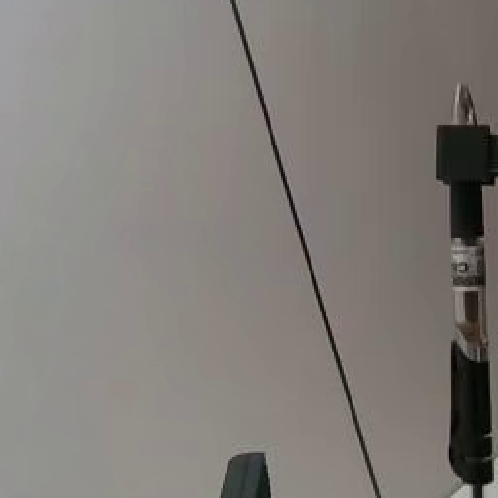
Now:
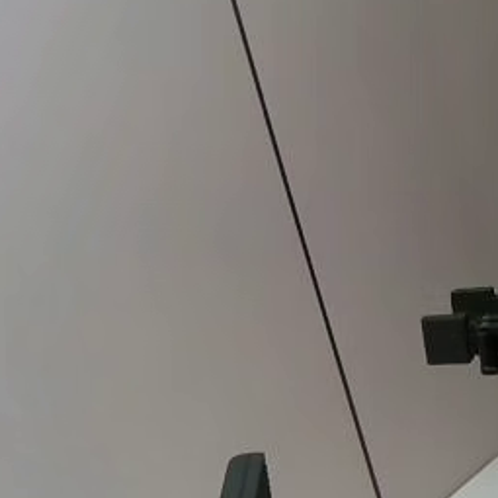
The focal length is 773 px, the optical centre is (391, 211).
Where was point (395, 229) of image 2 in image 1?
[395, 230]
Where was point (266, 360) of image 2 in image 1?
[266, 361]
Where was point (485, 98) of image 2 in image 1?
[484, 99]
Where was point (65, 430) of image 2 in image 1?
[65, 431]
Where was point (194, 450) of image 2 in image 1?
[194, 451]
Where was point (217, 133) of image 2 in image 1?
[217, 135]
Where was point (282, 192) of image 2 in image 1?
[281, 193]
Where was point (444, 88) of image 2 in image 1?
[443, 89]
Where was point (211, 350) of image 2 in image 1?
[211, 351]
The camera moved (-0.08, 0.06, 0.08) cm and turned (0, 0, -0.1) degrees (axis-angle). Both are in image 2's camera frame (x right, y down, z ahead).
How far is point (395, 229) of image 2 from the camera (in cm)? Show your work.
Match in image 1: (395, 230)
Lens distortion: small
Corrected for the turn = (395, 230) rotated by (0, 0, 0.1) degrees = (395, 230)
Parallax in y = 230 - 229 = 1 px, too small to triangulate
Depth: about 61.9 cm
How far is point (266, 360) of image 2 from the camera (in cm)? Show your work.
Match in image 1: (266, 361)
Lens distortion: small
Corrected for the turn = (266, 361) rotated by (0, 0, 0.1) degrees = (266, 361)
Parallax in y = 361 - 360 = 1 px, too small to triangulate
Depth: about 52.5 cm
